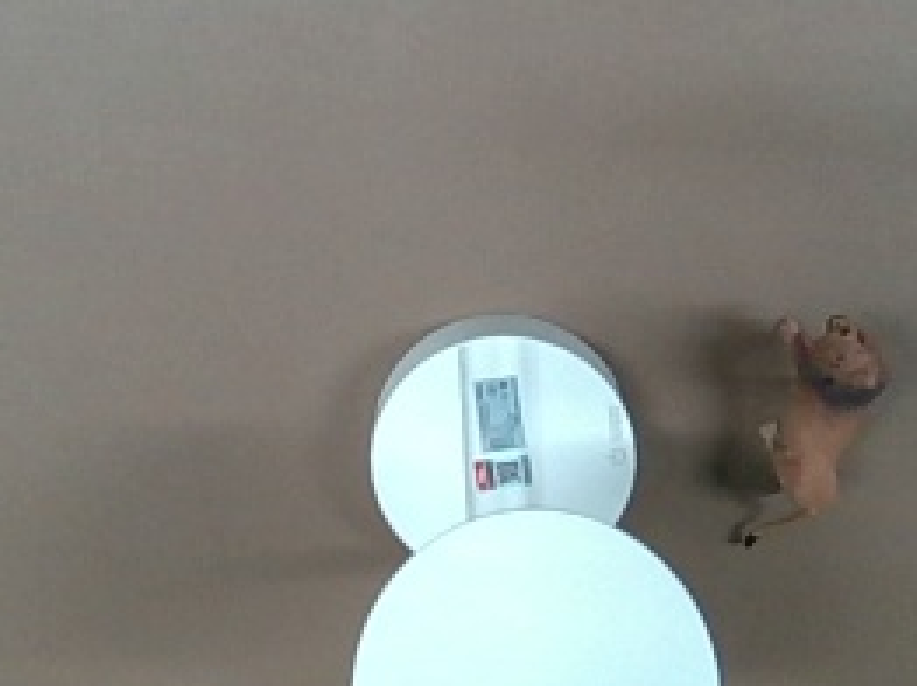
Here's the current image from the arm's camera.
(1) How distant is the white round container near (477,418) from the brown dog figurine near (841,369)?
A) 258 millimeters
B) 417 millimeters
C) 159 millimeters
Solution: C) 159 millimeters
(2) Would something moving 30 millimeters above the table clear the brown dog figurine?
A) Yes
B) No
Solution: B) No
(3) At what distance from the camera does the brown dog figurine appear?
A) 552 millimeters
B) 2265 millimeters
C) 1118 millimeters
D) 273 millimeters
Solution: A) 552 millimeters
